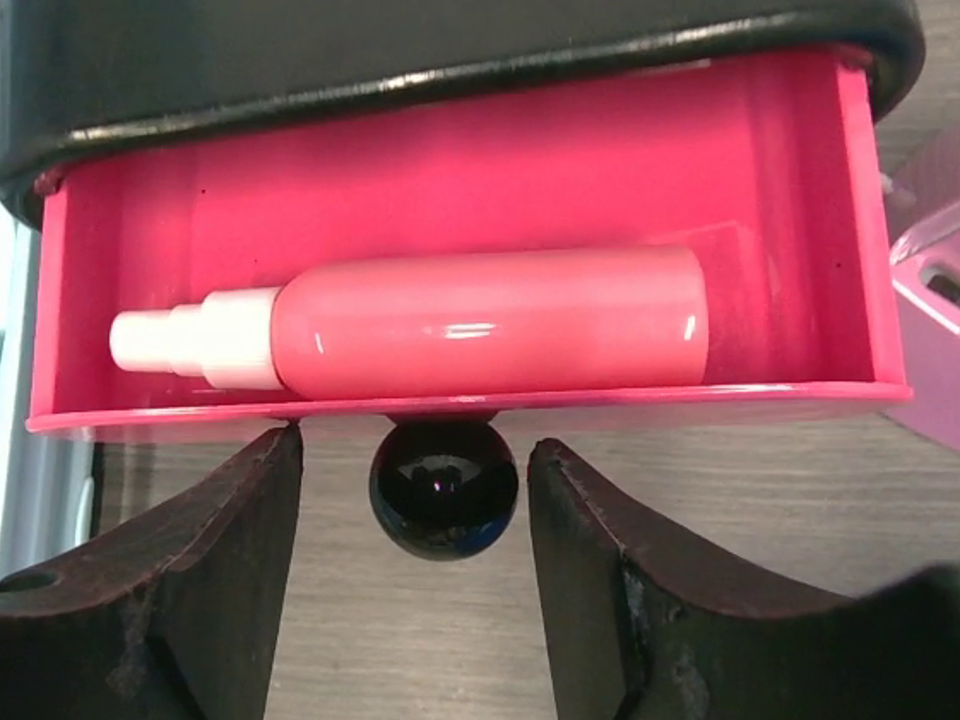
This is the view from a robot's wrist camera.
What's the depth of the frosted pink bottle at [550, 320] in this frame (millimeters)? Relative to the camera, the frosted pink bottle at [550, 320] sits at a depth of 135 millimeters.
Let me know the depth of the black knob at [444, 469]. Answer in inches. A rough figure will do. Relative to the camera, the black knob at [444, 469] sits at a depth of 6 inches.
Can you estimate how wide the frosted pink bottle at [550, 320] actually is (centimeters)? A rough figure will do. To grasp the frosted pink bottle at [550, 320], the gripper must open about 3 centimeters.
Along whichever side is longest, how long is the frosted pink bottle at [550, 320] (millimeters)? Along its longest axis, the frosted pink bottle at [550, 320] measures 120 millimeters.
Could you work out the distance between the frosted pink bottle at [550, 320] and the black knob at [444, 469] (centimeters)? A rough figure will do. The distance from the frosted pink bottle at [550, 320] to the black knob at [444, 469] is 3 centimeters.
